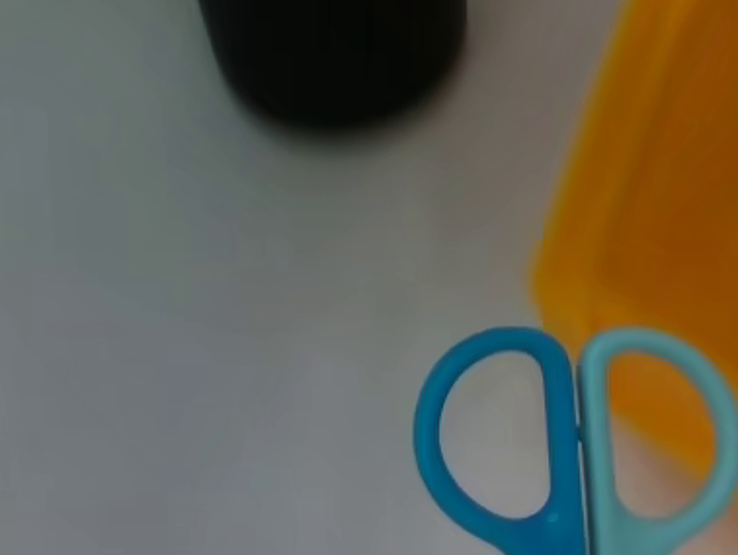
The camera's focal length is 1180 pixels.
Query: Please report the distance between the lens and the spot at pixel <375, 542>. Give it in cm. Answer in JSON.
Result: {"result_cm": 30.6}
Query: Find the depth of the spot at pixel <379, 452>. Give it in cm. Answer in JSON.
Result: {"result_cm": 31.6}
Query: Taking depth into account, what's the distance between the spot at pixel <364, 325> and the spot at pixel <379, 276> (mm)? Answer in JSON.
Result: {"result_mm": 16}
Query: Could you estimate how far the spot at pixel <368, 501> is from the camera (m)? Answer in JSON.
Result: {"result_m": 0.311}
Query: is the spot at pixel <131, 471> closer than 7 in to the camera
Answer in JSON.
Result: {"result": false}
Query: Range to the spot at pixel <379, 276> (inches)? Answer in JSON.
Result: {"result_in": 13.3}
